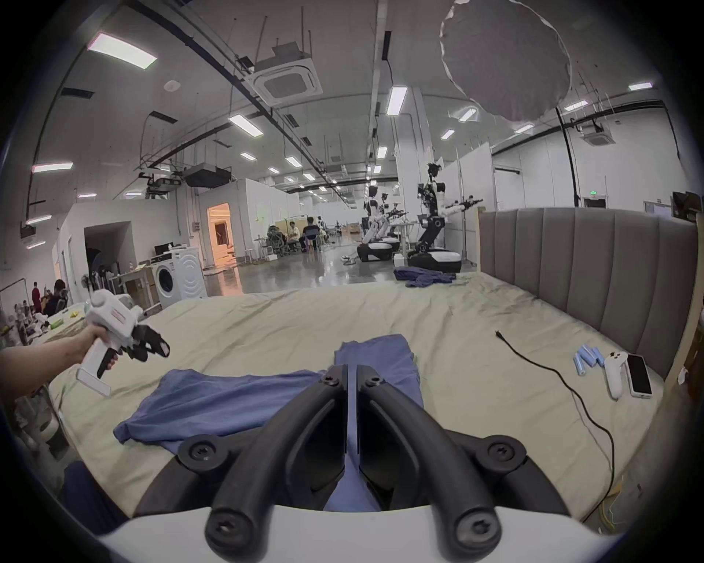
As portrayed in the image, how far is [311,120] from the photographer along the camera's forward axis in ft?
19.195

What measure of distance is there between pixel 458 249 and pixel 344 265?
7.609ft

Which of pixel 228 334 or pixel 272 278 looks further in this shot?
pixel 272 278

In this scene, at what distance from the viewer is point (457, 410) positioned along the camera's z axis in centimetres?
28.0

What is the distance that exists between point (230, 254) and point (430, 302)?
315.07 inches

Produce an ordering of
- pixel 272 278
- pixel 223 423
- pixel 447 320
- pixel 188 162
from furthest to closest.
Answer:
1. pixel 188 162
2. pixel 272 278
3. pixel 447 320
4. pixel 223 423

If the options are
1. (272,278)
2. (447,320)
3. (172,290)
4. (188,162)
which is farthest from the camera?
(188,162)

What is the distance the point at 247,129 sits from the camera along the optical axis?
12.063ft

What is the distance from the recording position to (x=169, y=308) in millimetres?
1007

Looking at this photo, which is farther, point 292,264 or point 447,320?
point 292,264

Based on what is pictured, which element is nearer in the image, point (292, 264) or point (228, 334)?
point (228, 334)

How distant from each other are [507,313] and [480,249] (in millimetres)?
611

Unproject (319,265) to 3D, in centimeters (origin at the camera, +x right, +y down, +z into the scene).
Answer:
(-72.0, -35.9, 467.0)

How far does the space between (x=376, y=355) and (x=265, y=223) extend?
7719mm

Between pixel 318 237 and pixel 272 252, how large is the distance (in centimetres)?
165.1

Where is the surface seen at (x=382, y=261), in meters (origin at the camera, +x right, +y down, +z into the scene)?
(0.641, -0.409, 4.240)

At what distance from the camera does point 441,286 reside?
0.930m

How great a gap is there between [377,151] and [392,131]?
46.83 inches

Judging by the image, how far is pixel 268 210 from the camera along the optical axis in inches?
280.72

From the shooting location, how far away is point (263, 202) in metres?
6.935

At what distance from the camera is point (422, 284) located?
97.8cm

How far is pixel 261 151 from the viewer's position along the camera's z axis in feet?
21.203

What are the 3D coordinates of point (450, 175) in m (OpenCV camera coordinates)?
(1.847, -1.978, 3.291)
